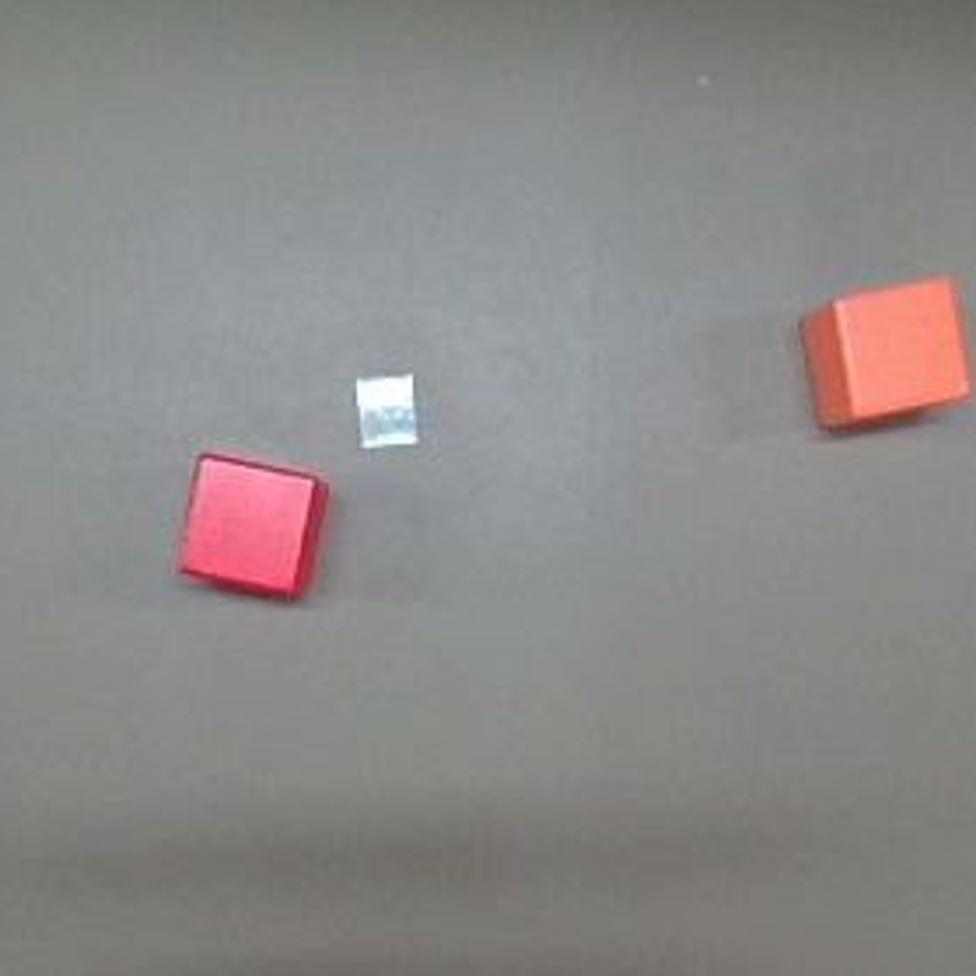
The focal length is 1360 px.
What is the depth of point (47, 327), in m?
0.578
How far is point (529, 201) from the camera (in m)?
0.583
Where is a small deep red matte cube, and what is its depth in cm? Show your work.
Pixel: (253, 515)
Opposite edges: (185, 513), (315, 539)
Size in pixels = √((315 - 185)² + (539 - 513)²) = 133 px
True size ≈ 5.3 cm
Depth = focal length · true size / size in pixels = 1360 · 5.3 / 133 = 54.2 cm
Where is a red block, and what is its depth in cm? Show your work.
Pixel: (883, 351)
Opposite edges: (810, 366), (961, 336)
Size in pixels = √((961 - 810)² + (366 - 336)²) = 154 px
True size ≈ 6.2 cm
Depth = focal length · true size / size in pixels = 1360 · 6.2 / 154 = 54.8 cm
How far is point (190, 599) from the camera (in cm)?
59.1
